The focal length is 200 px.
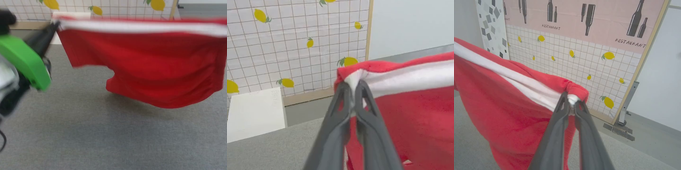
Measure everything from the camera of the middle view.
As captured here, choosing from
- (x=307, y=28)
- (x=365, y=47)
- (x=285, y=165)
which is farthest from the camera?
(x=365, y=47)

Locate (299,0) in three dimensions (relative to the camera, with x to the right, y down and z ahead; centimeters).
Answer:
(-16.1, -33.8, 75.3)

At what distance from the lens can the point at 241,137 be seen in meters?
0.74

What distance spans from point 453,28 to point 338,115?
1.60 m

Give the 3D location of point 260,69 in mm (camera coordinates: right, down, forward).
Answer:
(-359, -75, 880)

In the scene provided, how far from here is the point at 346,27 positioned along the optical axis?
89.1 cm

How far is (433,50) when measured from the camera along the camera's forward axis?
1415mm

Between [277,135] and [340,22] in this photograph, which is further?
[340,22]

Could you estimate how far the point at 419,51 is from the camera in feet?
4.62

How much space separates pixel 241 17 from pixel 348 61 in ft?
1.67

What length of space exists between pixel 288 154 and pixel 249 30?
0.55 metres

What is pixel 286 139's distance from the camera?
1.590ft

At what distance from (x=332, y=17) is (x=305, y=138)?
1.839 ft

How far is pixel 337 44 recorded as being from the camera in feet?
3.06

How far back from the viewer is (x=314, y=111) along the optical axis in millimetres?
1043

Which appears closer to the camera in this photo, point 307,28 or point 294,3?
point 294,3

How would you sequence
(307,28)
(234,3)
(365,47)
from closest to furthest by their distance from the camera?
(234,3), (307,28), (365,47)

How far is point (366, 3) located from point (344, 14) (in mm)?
114

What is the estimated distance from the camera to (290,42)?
2.783 feet

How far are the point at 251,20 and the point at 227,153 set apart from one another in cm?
50.5

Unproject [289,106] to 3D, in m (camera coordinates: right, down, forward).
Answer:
(-0.280, 0.113, 1.077)

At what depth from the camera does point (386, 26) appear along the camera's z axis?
117.8 cm

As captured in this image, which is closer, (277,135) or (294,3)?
(277,135)
